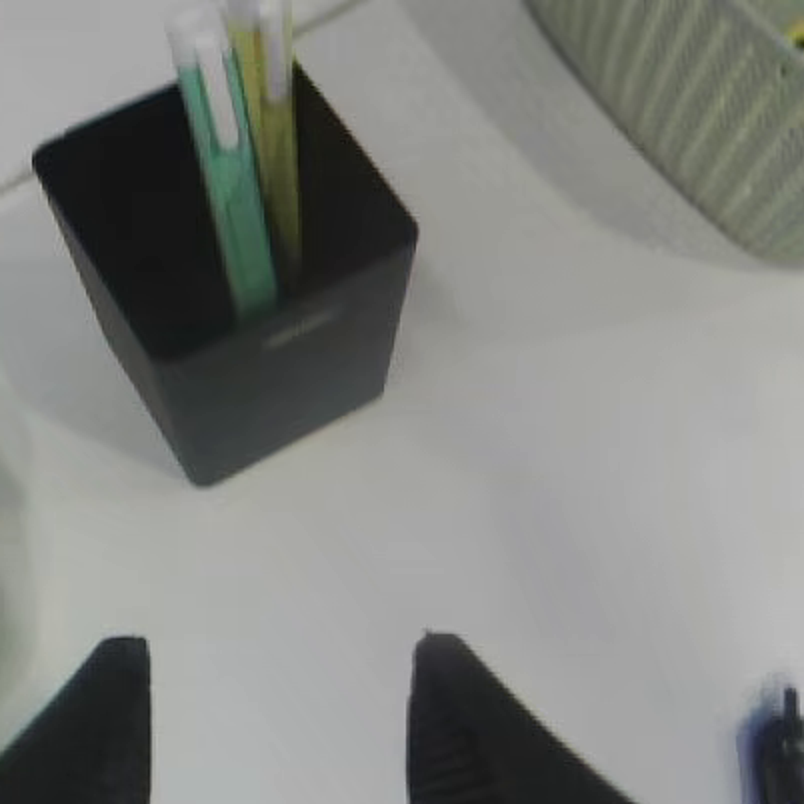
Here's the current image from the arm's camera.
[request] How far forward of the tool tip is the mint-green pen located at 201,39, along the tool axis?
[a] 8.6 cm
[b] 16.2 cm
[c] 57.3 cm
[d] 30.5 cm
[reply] b
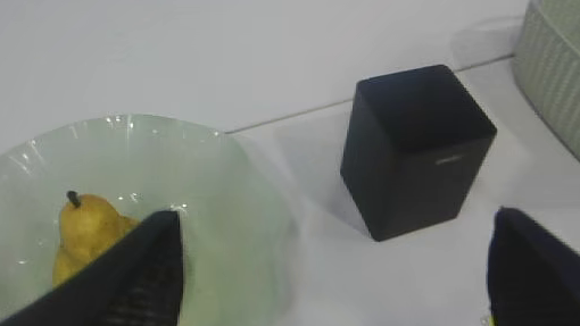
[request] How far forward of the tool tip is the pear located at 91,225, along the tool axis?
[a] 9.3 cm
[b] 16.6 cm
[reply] b
